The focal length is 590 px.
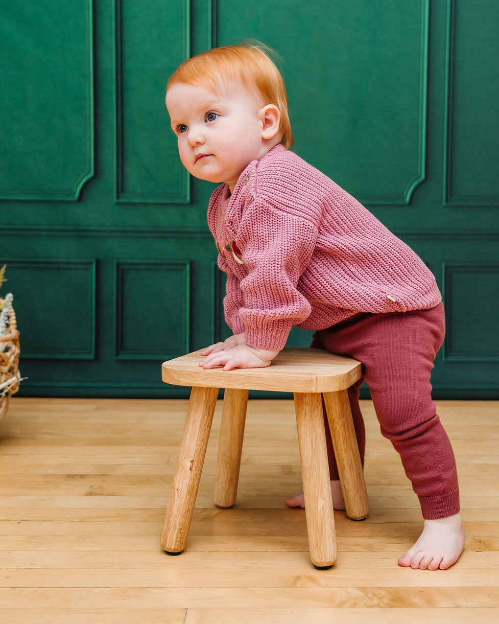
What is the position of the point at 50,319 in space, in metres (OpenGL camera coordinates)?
(-0.74, -0.03, -2.20)

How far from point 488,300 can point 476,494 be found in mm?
1182

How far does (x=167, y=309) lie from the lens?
7.26 ft

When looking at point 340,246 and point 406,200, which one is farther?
point 406,200

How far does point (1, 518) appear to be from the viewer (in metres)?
1.07

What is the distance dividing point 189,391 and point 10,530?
46.1 inches

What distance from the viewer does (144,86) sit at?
2158 millimetres

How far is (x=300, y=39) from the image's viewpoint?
214 centimetres

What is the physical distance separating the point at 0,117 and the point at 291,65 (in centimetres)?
108

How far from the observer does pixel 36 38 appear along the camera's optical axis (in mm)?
2141

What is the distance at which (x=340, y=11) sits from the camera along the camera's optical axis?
2131 millimetres

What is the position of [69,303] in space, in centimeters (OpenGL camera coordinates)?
(-67, 3, -221)

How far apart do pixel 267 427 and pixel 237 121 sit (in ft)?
3.41

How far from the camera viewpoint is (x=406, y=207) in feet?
7.19

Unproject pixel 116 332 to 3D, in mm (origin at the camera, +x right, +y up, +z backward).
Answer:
(-495, -76, -2203)

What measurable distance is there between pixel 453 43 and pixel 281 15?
63 cm

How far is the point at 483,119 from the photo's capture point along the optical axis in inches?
86.0

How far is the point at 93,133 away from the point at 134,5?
478 mm

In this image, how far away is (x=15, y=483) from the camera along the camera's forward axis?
1.26m

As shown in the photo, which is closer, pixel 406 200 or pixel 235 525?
pixel 235 525
